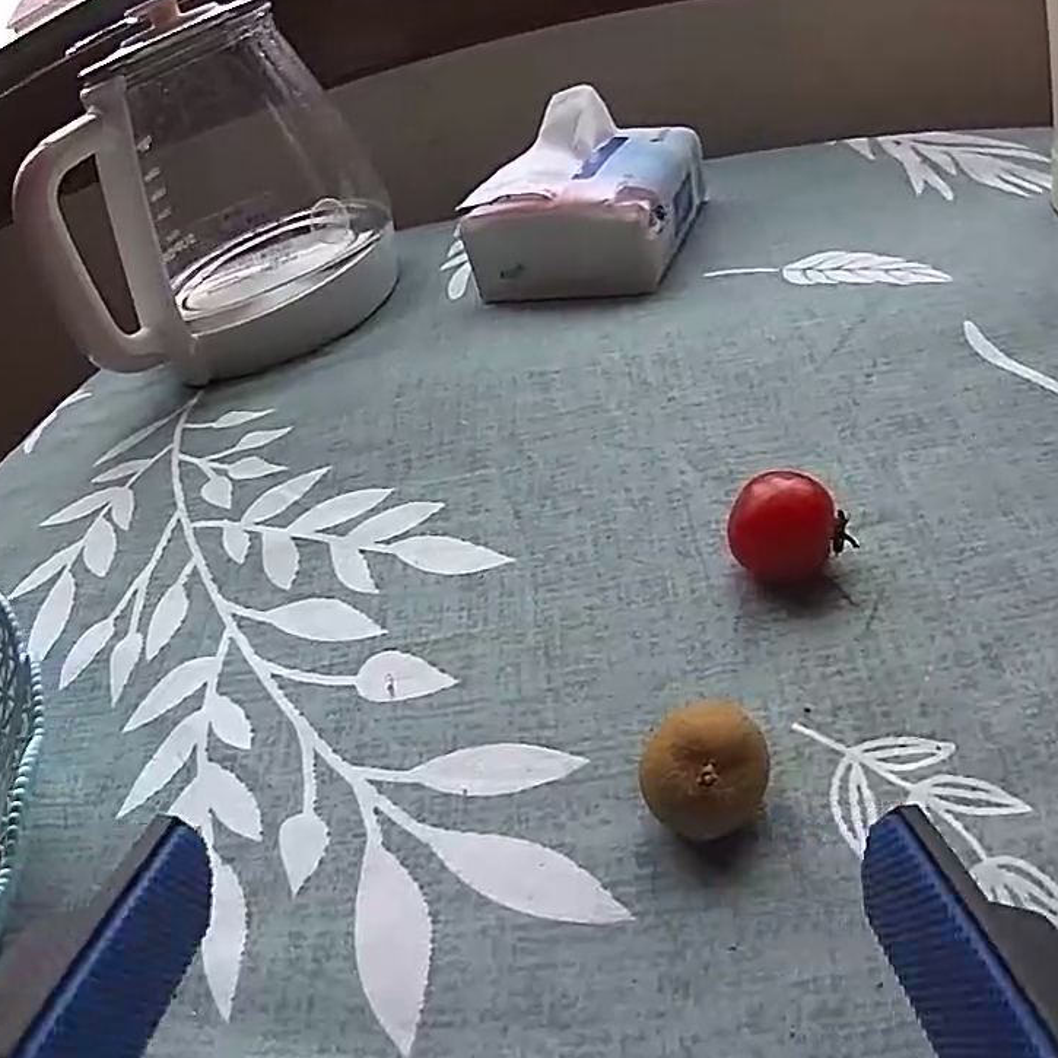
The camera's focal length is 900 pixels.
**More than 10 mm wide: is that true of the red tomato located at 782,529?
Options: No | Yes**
Yes

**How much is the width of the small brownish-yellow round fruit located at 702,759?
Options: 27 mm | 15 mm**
27 mm

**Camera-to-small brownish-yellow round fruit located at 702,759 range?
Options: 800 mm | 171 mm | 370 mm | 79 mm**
171 mm

